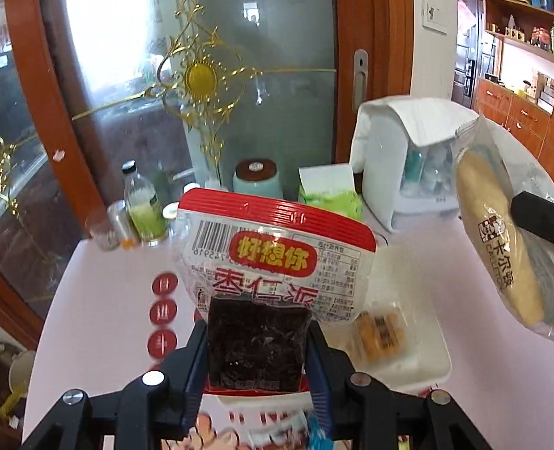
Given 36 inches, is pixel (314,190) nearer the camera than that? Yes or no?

Yes

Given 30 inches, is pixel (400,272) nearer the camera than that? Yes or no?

Yes

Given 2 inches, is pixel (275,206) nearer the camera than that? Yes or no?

No

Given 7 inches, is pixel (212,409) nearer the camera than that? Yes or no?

No

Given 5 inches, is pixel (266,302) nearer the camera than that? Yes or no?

Yes

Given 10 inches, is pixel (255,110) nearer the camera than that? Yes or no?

No

